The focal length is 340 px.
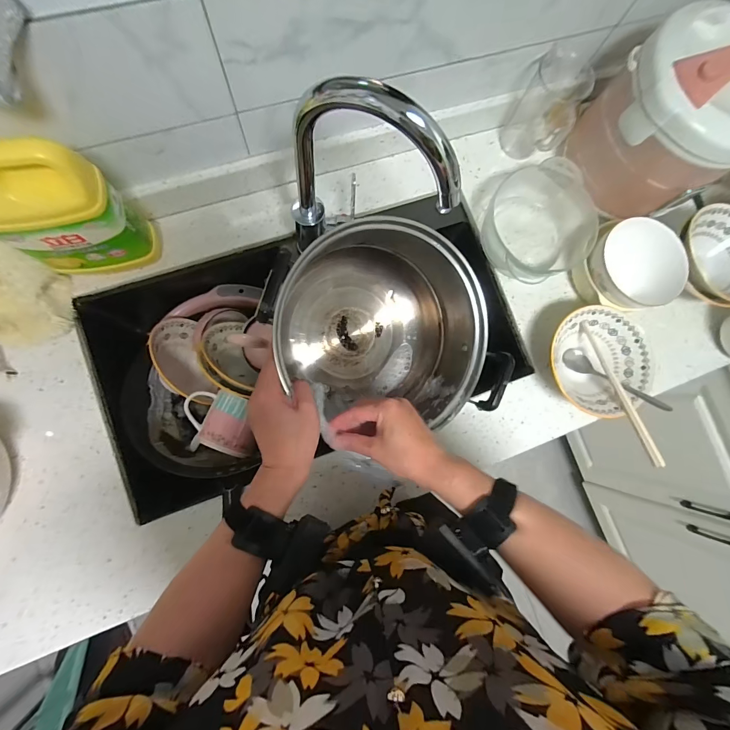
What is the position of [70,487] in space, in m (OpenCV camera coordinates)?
(-0.434, 0.180, 0.505)

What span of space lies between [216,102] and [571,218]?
60.8 centimetres

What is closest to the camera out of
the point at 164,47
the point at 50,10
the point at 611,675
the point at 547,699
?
the point at 547,699

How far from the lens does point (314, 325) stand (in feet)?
1.780

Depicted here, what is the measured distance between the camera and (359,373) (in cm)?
58.2

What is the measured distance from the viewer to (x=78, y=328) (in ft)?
1.741

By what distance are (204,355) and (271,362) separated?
0.798ft

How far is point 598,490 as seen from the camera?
4.086 ft

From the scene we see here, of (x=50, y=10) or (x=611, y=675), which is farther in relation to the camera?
(x=50, y=10)

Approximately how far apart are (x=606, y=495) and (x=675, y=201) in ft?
3.393

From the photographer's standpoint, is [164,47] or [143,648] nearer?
[143,648]

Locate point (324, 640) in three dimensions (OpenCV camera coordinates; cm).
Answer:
(-3.0, 20.7, 25.8)

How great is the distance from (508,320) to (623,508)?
0.992m

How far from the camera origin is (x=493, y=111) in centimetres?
62.1

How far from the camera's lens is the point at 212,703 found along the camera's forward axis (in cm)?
21.4

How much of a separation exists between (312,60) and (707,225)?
72.8cm

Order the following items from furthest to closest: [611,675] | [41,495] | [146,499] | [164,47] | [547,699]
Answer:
[146,499], [41,495], [164,47], [611,675], [547,699]

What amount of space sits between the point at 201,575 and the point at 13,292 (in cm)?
50.3

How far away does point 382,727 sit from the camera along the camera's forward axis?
183mm

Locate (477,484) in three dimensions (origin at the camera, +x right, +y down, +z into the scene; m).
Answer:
(0.105, 0.112, 0.322)

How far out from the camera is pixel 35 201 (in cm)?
36.8

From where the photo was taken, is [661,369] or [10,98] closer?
[10,98]

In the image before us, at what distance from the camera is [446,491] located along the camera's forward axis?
12.80 inches
